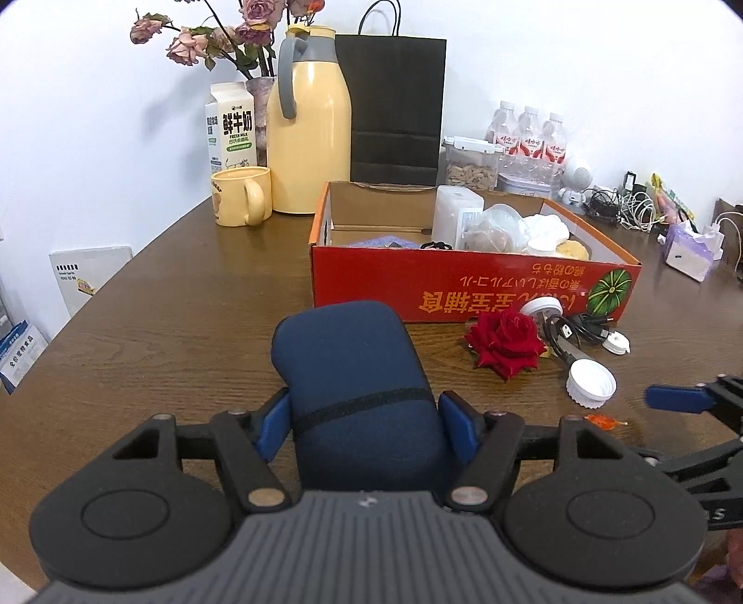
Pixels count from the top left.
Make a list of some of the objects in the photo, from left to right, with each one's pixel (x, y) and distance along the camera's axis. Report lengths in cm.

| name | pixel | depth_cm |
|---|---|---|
| milk carton | [230, 110] | 50.8 |
| yellow mug | [241, 196] | 46.6 |
| flower vase | [260, 88] | 52.9 |
| yellow thermos jug | [309, 114] | 45.8 |
| black paper bag | [395, 84] | 55.2 |
| red cardboard box | [426, 285] | 27.7 |
| clear plastic food container | [472, 164] | 61.4 |
| plastic water bottle | [503, 130] | 66.6 |
| red rose flower | [507, 341] | 24.4 |
| plastic water bottle | [531, 142] | 65.6 |
| white plastic cap | [543, 246] | 32.0 |
| white plastic cap | [549, 305] | 27.0 |
| plastic water bottle | [554, 134] | 65.5 |
| white plastic cap | [589, 384] | 21.9 |

